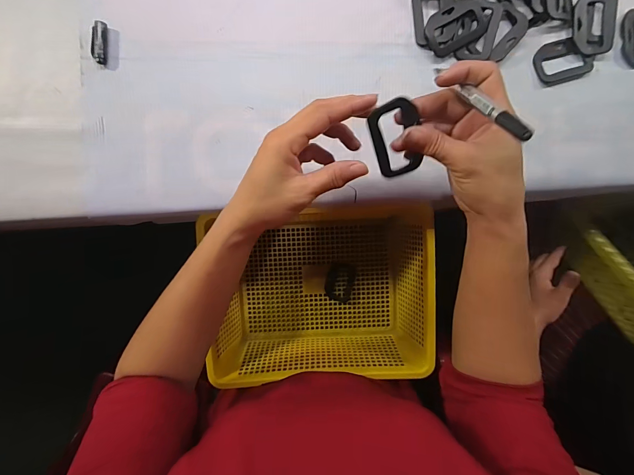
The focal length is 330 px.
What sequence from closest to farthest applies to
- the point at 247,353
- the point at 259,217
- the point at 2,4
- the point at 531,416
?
the point at 259,217
the point at 531,416
the point at 2,4
the point at 247,353

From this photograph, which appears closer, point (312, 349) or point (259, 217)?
point (259, 217)

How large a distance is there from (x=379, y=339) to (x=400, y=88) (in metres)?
0.357

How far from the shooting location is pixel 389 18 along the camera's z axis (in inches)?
13.78

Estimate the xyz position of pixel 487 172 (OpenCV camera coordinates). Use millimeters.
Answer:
(128, -49, 244)

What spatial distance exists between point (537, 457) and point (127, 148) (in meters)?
0.460

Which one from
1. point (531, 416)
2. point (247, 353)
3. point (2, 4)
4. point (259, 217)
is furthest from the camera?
point (247, 353)

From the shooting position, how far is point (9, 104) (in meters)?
0.336

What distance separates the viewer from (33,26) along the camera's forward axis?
0.336 meters

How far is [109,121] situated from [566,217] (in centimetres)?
63.4

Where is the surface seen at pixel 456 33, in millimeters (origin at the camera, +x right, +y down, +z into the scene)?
(149, -218, 347)

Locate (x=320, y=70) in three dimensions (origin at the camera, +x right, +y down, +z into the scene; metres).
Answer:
(0.004, -0.179, 0.348)

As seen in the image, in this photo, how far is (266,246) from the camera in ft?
1.684

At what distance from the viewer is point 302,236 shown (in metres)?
0.511

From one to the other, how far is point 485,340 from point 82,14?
519mm

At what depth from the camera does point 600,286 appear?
47.3 cm

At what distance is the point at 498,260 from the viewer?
0.282m

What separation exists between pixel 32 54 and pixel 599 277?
29.98 inches

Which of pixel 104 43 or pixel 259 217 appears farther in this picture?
pixel 104 43

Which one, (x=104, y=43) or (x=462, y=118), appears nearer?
(x=462, y=118)

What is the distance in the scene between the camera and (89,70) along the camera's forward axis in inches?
13.36

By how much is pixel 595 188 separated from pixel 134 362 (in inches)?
19.80

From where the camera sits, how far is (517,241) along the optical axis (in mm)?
268
